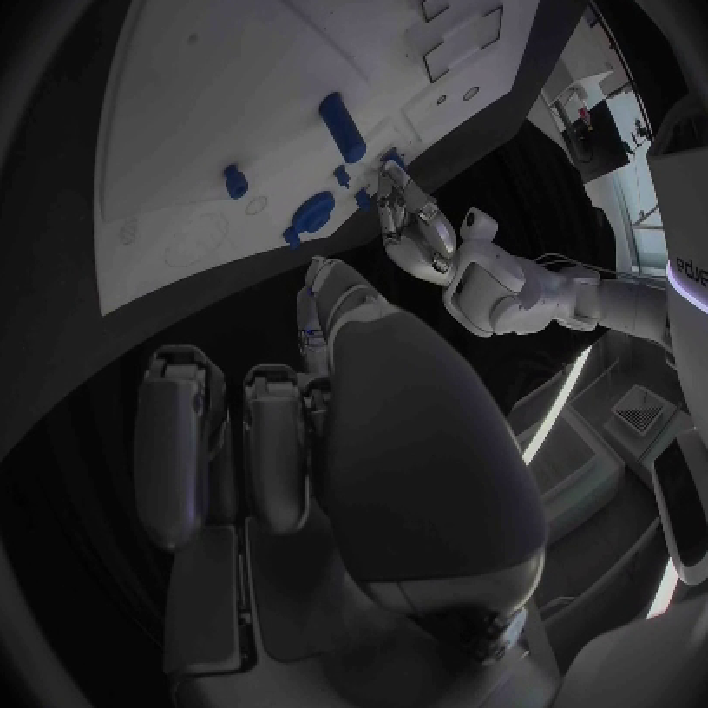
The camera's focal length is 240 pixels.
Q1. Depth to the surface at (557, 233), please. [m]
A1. Its depth is about 0.997 meters.

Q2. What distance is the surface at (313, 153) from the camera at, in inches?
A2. It's roughly 6.2 inches from the lens.

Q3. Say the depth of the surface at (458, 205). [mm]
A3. The depth is 967 millimeters.

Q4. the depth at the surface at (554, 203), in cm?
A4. It's about 98.0 centimeters away.

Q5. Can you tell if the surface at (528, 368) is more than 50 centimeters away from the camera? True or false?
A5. true

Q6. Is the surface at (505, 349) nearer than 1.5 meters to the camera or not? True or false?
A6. true

